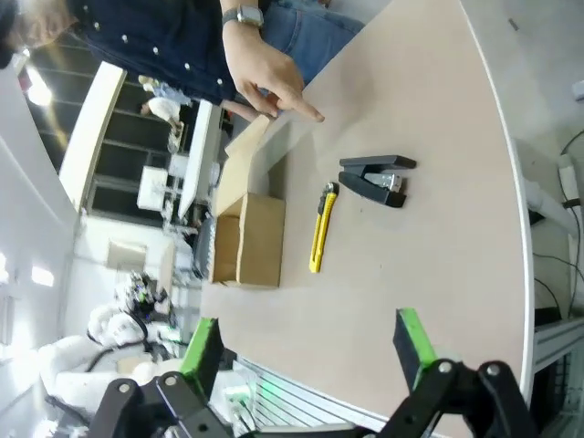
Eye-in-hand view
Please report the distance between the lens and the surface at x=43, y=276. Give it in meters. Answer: 3.76 metres
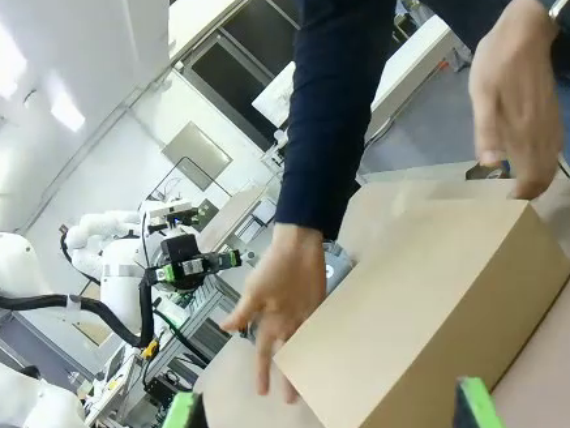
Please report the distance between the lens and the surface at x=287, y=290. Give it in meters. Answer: 0.55 metres
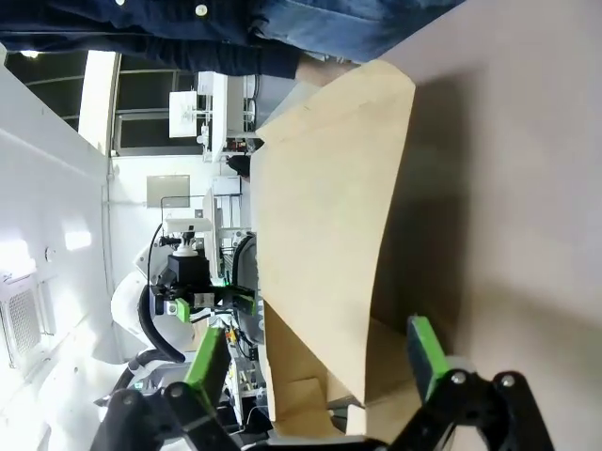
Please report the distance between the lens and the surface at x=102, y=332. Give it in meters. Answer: 4.49 metres
